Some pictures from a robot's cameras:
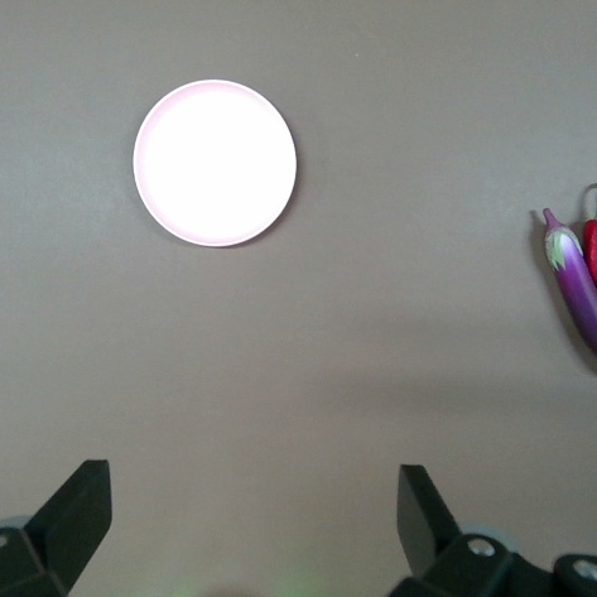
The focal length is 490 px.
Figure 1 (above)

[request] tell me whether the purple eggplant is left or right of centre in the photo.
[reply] Right
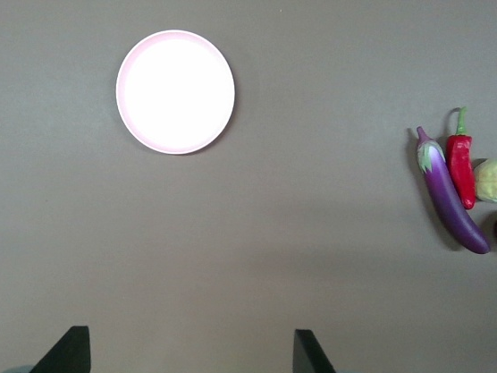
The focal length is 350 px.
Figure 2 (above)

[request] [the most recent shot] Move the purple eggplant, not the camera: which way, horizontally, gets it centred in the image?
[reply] Left
